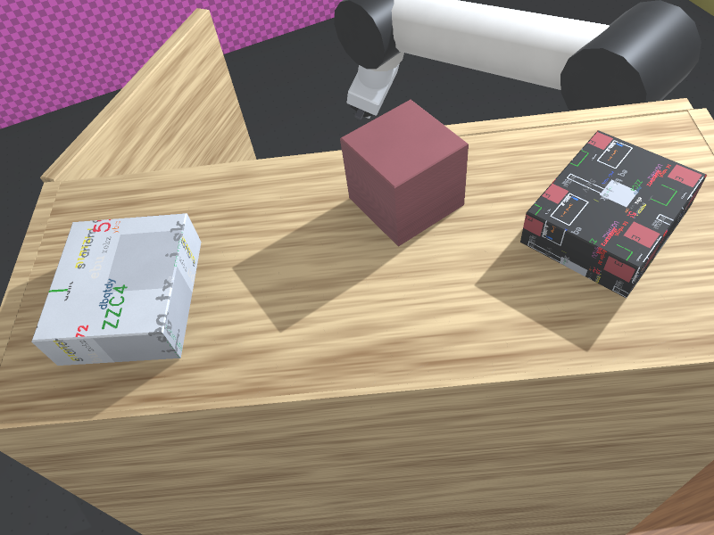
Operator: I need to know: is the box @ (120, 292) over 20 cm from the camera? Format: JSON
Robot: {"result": true}
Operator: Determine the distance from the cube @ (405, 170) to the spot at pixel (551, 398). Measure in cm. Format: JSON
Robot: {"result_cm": 15.4}
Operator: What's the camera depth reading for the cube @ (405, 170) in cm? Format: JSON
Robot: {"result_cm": 34.1}
